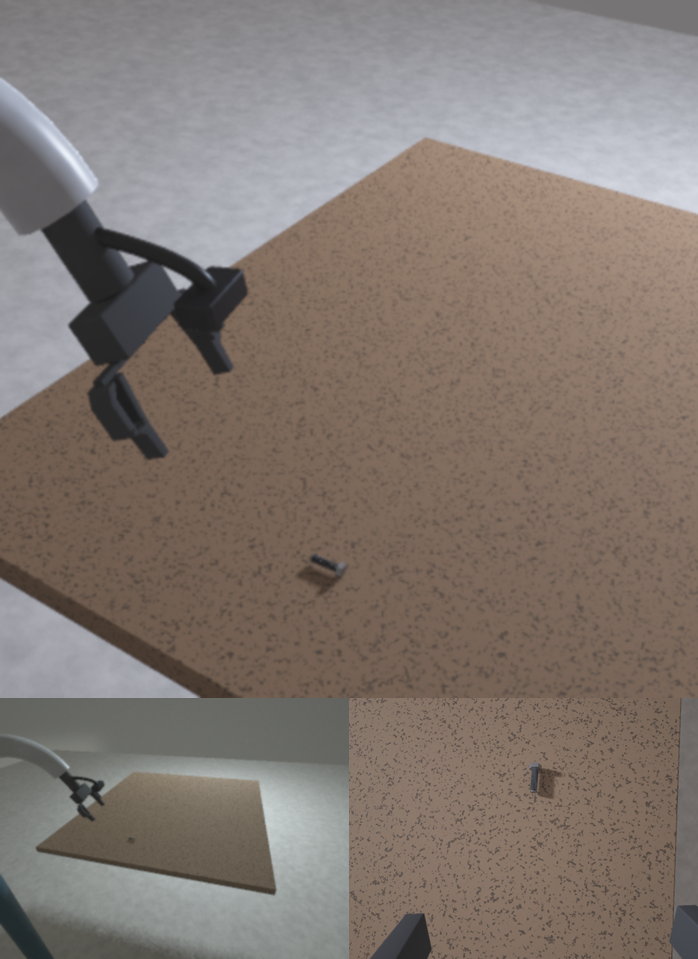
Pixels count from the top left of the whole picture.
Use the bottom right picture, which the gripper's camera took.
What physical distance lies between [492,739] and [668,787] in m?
0.206

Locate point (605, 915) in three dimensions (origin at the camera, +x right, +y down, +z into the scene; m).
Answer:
(0.082, 0.088, 0.230)

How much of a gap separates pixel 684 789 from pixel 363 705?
1191 mm

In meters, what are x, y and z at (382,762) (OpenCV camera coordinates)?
(-0.177, -0.084, 0.287)

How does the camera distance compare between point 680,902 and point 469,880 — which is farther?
point 680,902

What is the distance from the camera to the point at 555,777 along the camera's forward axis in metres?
0.260

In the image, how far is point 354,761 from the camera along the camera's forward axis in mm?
291

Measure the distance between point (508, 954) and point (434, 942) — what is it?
8.1 cm

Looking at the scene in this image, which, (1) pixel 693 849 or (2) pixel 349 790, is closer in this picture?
(2) pixel 349 790

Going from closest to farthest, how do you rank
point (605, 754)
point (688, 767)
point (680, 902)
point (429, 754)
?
point (605, 754), point (429, 754), point (680, 902), point (688, 767)

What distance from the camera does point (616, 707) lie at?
267 millimetres

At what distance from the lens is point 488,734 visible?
0.912 feet

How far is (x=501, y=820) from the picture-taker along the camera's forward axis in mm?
258

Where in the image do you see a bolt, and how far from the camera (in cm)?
[534, 776], 25.2 cm

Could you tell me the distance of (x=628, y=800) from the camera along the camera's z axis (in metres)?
0.247

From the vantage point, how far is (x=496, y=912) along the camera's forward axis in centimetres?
24.1

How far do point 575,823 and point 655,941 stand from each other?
0.138m

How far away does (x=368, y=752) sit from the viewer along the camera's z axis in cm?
29.2
